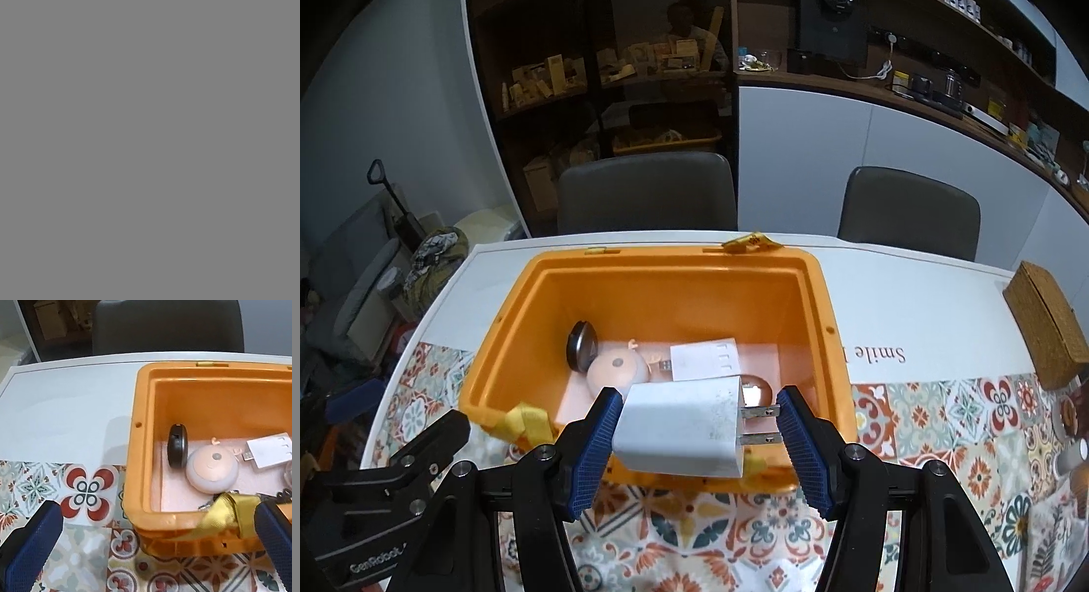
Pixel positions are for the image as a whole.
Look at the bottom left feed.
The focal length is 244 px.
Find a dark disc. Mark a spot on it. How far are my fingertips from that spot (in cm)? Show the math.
Where the fingertips would meet: at (158, 498), depth ≈ 13.1 cm
Dark disc: at (178, 445), depth ≈ 30.9 cm
Ahead = object depth - fingertip depth = 30.9 - 13.1 = 17.8 cm
Right of the fingertips ≈ 2.6 cm
Down from the fingertips ≈ -2.2 cm
Distance = √(ahead² + right² + down²) = √(17.8² + 2.6² + (-2.2)²) = 18.1 cm
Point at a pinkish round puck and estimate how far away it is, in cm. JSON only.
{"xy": [213, 469], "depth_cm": 30.5}
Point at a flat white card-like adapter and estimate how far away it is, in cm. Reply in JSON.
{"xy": [274, 451], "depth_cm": 33.0}
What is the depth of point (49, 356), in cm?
108.5
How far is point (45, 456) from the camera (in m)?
0.388
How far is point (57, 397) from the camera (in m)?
0.479
